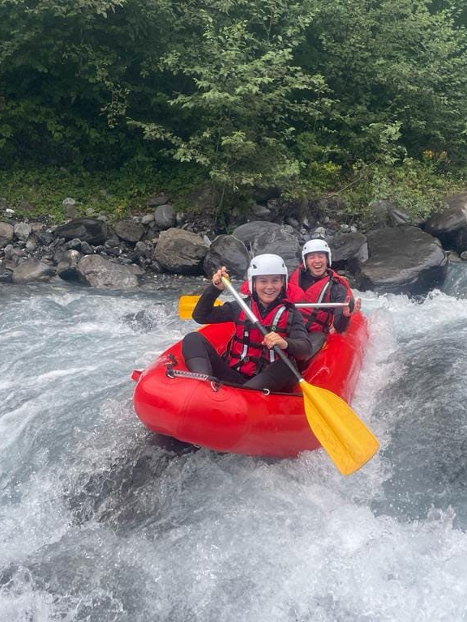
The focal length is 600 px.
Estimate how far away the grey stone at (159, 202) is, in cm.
876.6
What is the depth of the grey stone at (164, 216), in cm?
844.5
